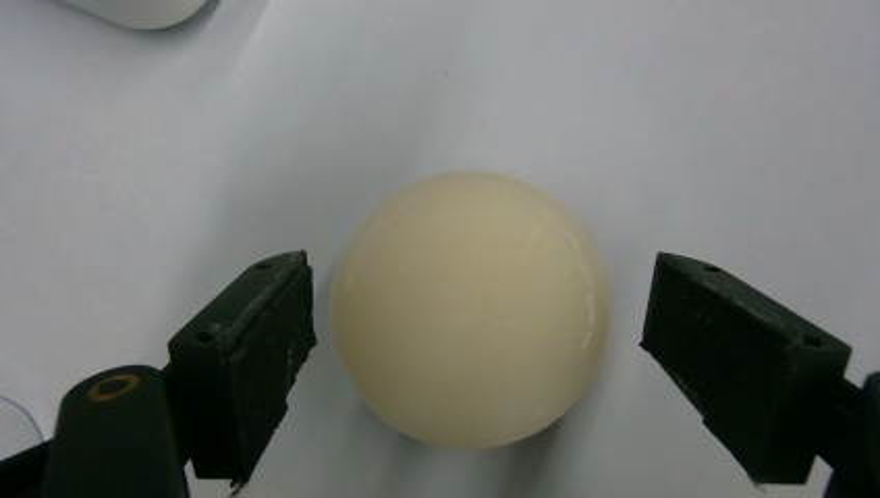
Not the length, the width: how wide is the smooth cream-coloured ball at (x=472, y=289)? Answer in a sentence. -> To fit around the smooth cream-coloured ball at (x=472, y=289), the fingers should spread 6.2 cm.
